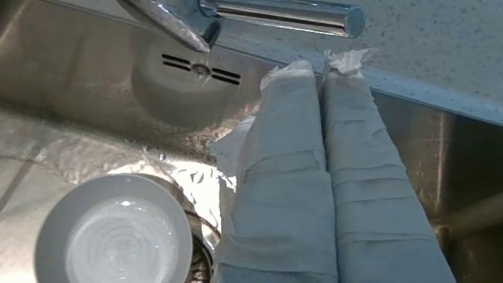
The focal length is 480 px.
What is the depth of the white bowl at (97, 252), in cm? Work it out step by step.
Real size ≈ 12.5 cm
Edge pixels: (36, 252), (190, 252)
Size in the image = 190 − 36 = 154 px
Depth = focal length × real size / size in the image = 480 × 12.5 / 154 = 39.0 cm
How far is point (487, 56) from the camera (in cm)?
27.3
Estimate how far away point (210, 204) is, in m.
0.430
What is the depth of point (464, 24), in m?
0.279
